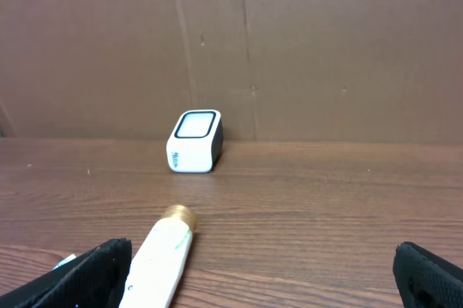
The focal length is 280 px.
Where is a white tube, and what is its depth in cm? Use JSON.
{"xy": [160, 257], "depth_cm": 29.9}
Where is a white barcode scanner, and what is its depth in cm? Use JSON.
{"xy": [195, 141], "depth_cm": 52.3}
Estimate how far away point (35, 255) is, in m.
0.364
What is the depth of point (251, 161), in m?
0.571
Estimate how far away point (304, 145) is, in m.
0.624
